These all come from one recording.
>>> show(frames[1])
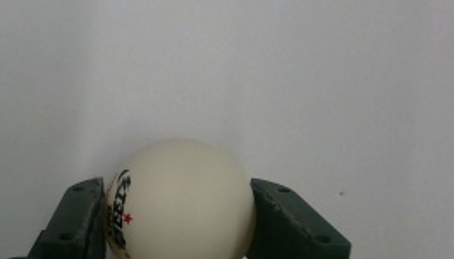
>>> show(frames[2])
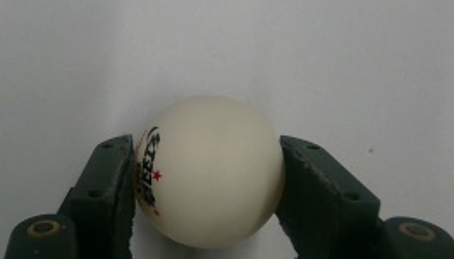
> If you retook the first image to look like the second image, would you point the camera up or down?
down
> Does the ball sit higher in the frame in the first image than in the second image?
no
